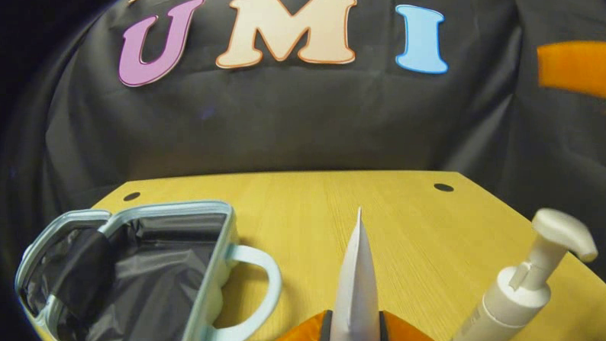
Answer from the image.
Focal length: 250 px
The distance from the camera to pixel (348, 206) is 18 inches.
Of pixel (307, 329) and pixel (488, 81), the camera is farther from pixel (488, 81).
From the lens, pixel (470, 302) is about 8 inches away.
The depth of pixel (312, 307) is 9 inches.
